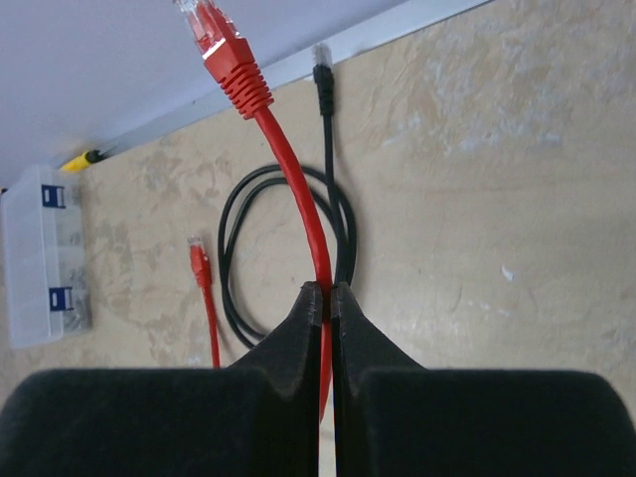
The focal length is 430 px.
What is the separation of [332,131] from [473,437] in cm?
27.1

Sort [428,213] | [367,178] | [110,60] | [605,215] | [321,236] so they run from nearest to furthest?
[321,236], [605,215], [428,213], [367,178], [110,60]

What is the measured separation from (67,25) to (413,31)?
22.0cm

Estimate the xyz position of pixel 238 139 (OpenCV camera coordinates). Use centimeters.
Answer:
(-6.3, -7.9, 34.7)

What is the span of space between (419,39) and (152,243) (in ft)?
1.00

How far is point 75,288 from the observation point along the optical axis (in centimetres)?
49.2

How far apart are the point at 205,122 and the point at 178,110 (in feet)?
0.19

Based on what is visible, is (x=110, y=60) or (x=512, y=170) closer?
(x=512, y=170)

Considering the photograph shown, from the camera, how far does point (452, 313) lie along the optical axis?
23.3cm

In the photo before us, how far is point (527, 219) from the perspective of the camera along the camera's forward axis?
20.9 centimetres

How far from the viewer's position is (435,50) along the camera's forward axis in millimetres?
242

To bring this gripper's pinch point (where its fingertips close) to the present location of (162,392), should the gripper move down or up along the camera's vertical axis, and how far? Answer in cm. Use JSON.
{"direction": "up", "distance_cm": 1.7}

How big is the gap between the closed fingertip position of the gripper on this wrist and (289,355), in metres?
0.07

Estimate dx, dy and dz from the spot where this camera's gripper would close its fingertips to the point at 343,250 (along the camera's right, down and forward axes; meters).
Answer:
(0.013, -0.020, 0.121)

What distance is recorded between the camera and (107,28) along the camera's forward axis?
287mm

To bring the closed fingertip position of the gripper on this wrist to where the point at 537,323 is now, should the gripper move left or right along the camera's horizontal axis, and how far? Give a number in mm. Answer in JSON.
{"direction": "right", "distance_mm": 104}

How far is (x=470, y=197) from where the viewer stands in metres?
0.23

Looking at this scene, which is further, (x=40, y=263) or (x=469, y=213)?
(x=40, y=263)

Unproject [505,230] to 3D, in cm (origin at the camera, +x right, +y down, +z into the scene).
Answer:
(9.5, -0.4, 21.6)

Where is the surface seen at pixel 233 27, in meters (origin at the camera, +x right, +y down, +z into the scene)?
(-0.026, -0.065, 0.134)

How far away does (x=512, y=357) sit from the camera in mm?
212

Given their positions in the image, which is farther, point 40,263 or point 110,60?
point 40,263

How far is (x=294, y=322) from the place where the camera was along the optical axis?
0.10m

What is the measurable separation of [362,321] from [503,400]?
0.07 meters

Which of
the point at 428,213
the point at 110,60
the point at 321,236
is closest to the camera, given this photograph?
the point at 321,236

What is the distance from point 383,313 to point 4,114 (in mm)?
422

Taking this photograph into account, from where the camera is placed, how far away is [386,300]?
0.26m
